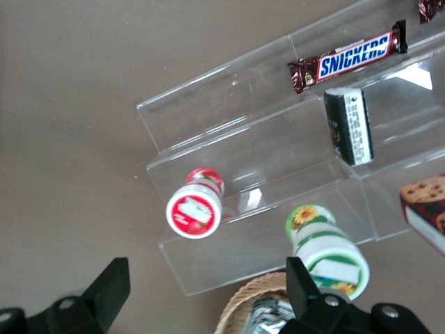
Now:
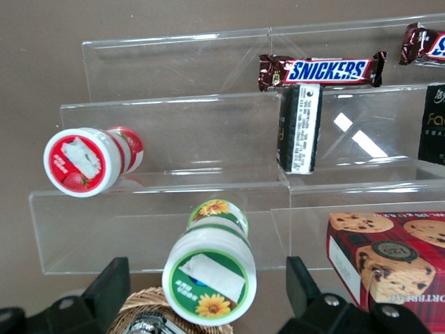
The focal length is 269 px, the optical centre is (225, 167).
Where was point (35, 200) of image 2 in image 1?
[166, 248]
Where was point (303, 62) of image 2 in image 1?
[329, 58]
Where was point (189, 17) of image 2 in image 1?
[213, 50]
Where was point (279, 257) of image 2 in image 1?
[365, 233]
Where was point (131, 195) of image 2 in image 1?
[234, 222]
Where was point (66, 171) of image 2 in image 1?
[187, 223]
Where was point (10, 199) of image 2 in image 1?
[121, 244]
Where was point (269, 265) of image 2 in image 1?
[359, 241]
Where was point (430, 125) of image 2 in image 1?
out of view
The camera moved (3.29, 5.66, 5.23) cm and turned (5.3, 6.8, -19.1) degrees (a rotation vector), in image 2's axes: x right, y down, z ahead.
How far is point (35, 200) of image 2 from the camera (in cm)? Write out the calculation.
Match in image 1: (166, 248)
Lens distortion: small
Corrected for the turn = (166, 248) rotated by (-5.3, -6.8, 19.1) degrees = (100, 248)
Disparity in x = 100 − 35 = 65 px
Pixels from centre = 100 − 225 = -125 px
Depth = (focal length × move right − pixels from centre × move ahead) / disparity = (269 × 3.29 − (-125) × 5.23) / 65 = (885.01 − (-653.75)) / 65 = 1538.76 / 65 = 23.7 cm
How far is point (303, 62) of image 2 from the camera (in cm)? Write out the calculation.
Match in image 1: (329, 58)
Lens distortion: small
Corrected for the turn = (329, 58) rotated by (-5.3, -6.8, 19.1) degrees = (316, 121)
Disparity in y = 121 − 62 = 59 px
Pixels from centre = 121 − 167 = -46 px
Depth = (focal length × move down − pixels from centre × move ahead) / disparity = (269 × 5.66 − (-46) × 5.23) / 59 = (1522.54 − (-240.58)) / 59 = 1763.12 / 59 = 29.9 cm
